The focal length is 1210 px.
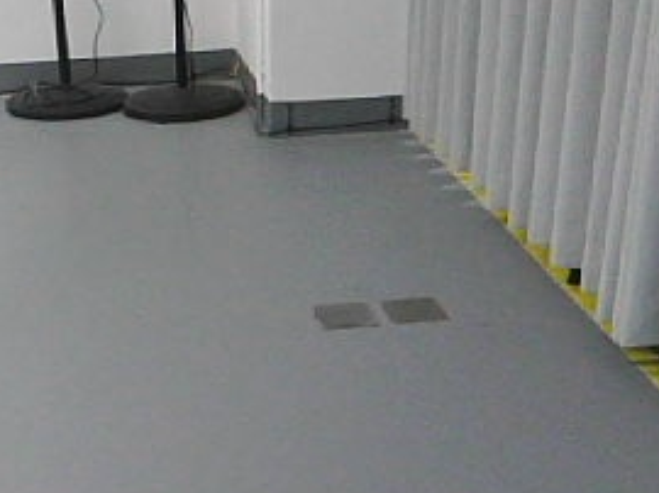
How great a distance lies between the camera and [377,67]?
3530 millimetres

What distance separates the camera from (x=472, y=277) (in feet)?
8.47

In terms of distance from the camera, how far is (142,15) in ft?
13.32

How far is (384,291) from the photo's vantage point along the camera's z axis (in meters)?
2.50

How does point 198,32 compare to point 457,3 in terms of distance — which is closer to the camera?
point 457,3

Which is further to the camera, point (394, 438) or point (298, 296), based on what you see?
point (298, 296)

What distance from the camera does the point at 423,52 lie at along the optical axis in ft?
10.86

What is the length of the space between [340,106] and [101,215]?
2.994ft

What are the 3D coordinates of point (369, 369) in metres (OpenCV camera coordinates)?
(0.071, 0.222, 2.185)

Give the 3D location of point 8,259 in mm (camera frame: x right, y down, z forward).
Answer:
(-722, 30, 2675)

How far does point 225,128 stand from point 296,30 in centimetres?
38.3

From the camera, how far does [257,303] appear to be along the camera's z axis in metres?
2.45

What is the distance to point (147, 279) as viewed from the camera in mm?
2573

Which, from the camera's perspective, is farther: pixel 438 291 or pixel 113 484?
pixel 438 291

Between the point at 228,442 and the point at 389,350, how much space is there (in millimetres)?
435

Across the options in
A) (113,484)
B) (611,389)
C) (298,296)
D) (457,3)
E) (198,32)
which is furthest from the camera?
(198,32)

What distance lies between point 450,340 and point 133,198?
1090mm

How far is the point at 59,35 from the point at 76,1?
0.18 metres

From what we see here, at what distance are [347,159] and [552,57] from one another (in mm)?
944

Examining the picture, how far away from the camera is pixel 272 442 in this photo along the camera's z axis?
1.95 metres

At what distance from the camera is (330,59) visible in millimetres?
3507

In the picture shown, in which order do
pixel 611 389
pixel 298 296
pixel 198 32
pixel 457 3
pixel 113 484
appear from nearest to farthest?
pixel 113 484 < pixel 611 389 < pixel 298 296 < pixel 457 3 < pixel 198 32

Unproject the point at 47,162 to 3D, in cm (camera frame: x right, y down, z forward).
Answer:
(-79.1, -23.9, 335.3)
